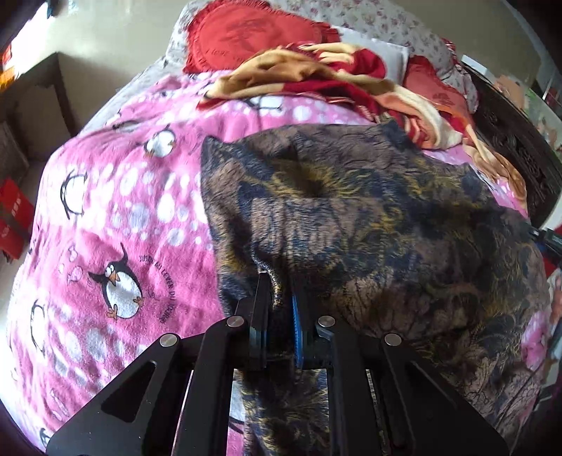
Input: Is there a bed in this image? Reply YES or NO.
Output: YES.
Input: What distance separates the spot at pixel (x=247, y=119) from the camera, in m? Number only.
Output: 0.190
